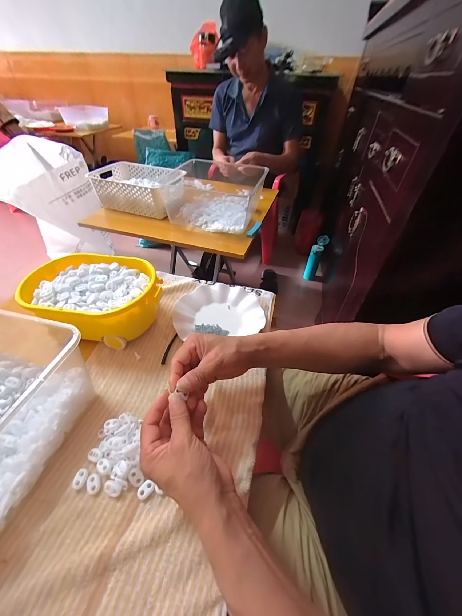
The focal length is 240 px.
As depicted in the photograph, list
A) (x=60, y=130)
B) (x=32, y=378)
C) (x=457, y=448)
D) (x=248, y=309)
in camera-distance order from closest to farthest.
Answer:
(x=457, y=448)
(x=32, y=378)
(x=248, y=309)
(x=60, y=130)

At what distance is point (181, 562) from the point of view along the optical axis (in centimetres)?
26.2

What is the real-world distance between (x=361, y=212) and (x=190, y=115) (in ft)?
4.393

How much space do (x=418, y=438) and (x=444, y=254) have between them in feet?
1.349

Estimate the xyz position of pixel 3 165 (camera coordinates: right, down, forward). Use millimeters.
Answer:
(-987, -618, 1043)

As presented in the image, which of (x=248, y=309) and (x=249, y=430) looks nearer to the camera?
(x=249, y=430)

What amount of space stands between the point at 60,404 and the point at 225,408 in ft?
0.751

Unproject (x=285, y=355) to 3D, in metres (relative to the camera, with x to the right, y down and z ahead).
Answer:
(0.083, 0.073, 0.369)

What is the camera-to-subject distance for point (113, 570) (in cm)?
25.9

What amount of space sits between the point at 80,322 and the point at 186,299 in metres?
0.204

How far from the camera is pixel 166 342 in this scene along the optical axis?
0.468 m

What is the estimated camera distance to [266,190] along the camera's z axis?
43.15 inches

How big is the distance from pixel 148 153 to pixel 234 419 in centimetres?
160.8

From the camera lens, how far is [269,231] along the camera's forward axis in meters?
1.508

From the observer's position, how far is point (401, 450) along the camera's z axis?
261 mm

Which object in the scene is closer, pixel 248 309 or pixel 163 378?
pixel 163 378

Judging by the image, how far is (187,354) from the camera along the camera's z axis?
1.088 feet

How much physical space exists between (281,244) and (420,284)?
1.167 metres

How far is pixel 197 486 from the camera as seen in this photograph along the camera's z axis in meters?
0.235

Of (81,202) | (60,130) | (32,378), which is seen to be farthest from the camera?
(60,130)

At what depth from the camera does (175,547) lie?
27.0 centimetres

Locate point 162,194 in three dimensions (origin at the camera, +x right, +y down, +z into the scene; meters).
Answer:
(-0.226, -0.375, 0.797)
